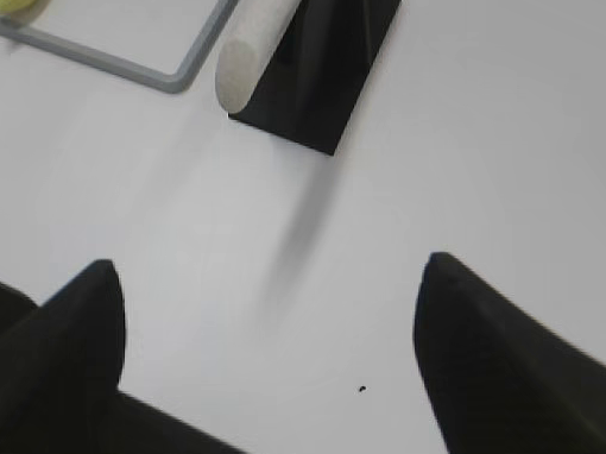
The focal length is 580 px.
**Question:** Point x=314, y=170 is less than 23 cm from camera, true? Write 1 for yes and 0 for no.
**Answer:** 0

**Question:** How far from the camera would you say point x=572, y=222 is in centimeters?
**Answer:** 37.8 cm.

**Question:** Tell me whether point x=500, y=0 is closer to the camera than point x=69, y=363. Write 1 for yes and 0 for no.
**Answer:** 0

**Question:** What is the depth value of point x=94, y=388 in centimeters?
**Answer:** It's roughly 10.3 cm from the lens.

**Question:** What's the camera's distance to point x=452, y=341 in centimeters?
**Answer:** It's 10.5 cm away.

